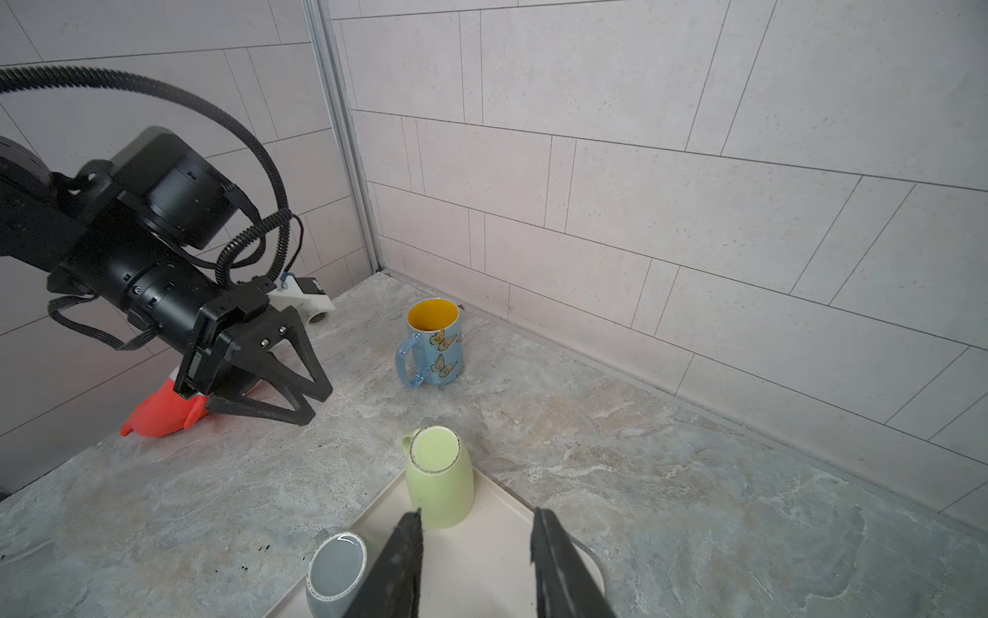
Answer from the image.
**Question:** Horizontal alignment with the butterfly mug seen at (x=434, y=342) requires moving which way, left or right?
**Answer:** Left.

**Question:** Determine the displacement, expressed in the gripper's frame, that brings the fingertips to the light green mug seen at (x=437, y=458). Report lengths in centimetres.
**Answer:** 3.9cm left, 19.5cm down and 21.8cm forward.

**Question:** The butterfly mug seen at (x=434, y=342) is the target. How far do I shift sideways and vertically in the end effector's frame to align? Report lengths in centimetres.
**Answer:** 6.1cm left and 16.7cm down.

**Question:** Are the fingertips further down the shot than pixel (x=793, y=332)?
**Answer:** Yes.

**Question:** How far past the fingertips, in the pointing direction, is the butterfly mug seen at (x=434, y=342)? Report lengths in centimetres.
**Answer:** Approx. 41.2cm.

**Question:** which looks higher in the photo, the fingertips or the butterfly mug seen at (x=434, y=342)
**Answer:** The butterfly mug seen at (x=434, y=342).

